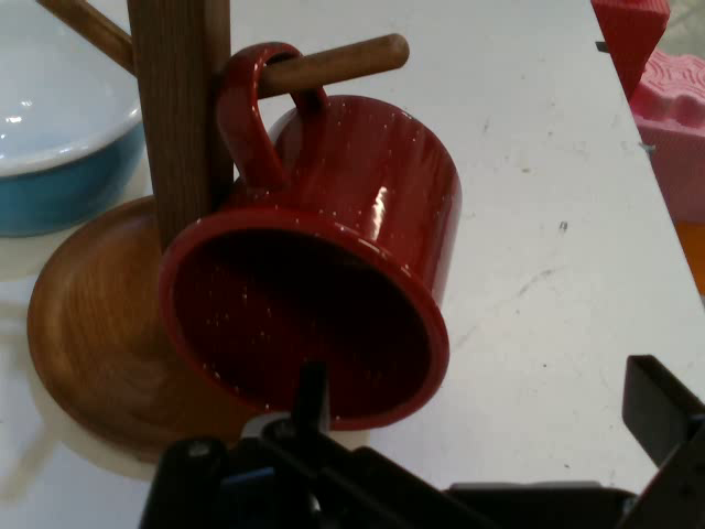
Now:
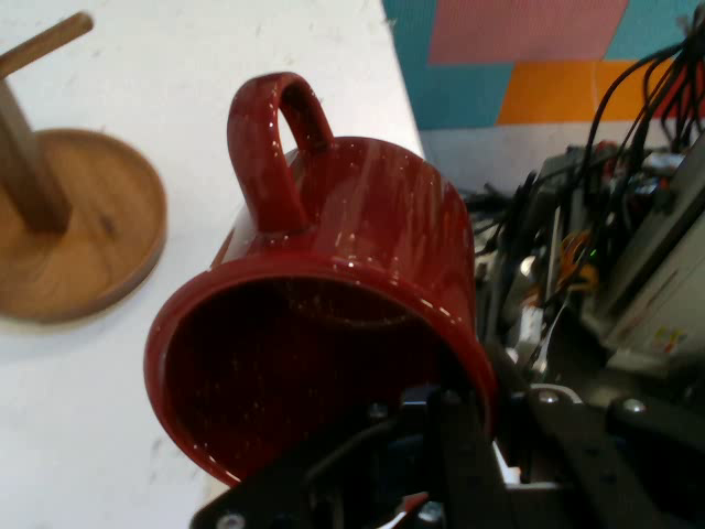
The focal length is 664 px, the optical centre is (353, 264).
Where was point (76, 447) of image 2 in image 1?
out of view
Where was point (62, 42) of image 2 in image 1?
[358, 72]
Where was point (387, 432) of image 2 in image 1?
moved
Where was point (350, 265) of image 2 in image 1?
moved
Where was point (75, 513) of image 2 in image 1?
out of view
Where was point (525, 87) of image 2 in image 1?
hidden
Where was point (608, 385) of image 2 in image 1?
out of view
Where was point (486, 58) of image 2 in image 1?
hidden
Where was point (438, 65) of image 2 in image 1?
hidden
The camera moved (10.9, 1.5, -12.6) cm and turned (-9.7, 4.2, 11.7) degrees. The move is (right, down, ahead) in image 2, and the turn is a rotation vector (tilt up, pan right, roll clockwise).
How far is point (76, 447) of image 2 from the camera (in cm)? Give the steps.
Same point in image 1: out of view, so can't triangulate
Depth by eye ≈ 36.8 cm
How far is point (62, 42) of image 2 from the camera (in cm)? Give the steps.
Same point in image 1: (358, 72)
Lens distortion: small
With the camera's turn undone = (358, 72) rotated by (9.7, -4.2, -11.7) degrees = (254, -49)
Parallax in x = 254 − 62 = 192 px
Pixels from centre = 254 − 353 = -99 px
Depth = (focal length × move right − pixels from centre × move ahead) / parallax = (664 × 10.9 − (-99) × (-12.6)) / 192 = (7237.6 − 1247.4) / 192 = 5990.2 / 192 = 31.2 cm
